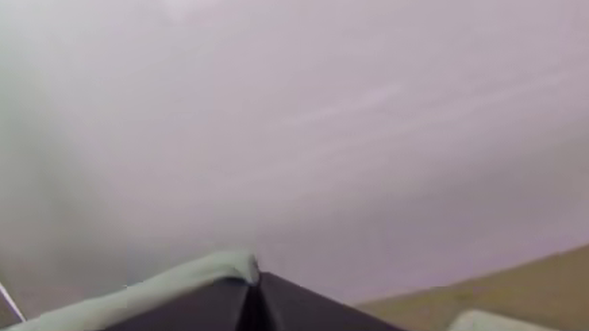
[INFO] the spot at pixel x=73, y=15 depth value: 725 millimeters
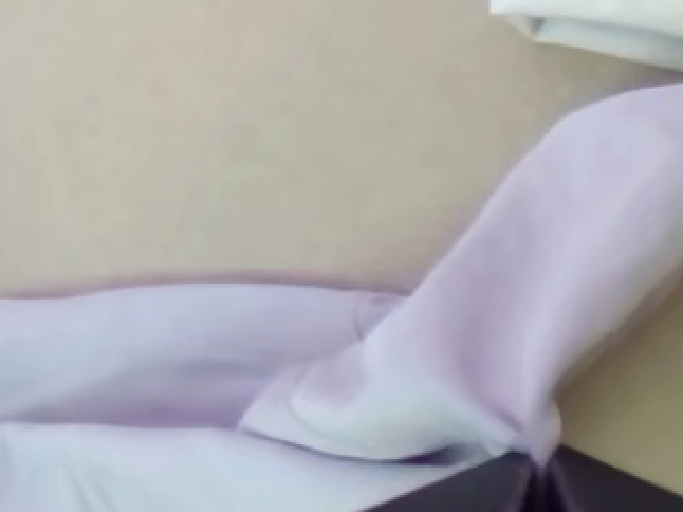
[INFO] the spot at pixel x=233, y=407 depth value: 285 millimeters
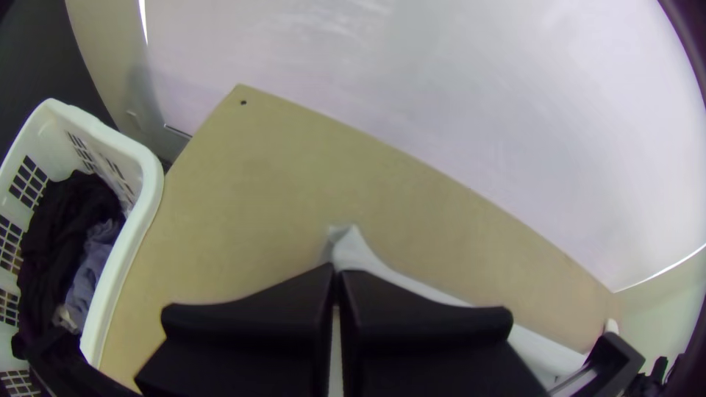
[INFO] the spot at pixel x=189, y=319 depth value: 39 millimeters
